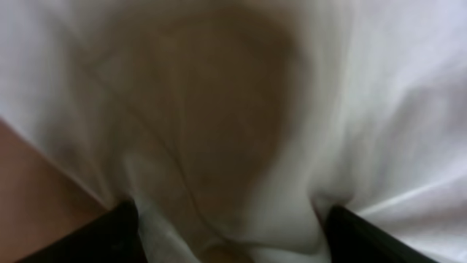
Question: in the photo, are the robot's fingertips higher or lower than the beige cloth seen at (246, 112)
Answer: The robot's fingertips are lower in the photo.

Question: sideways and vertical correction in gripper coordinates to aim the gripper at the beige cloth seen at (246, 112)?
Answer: Shift 0.6 cm to the right and 4.0 cm up.

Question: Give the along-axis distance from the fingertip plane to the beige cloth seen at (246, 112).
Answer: It's 1.1 cm.

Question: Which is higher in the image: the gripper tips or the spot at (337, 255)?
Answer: The gripper tips are higher in the image.

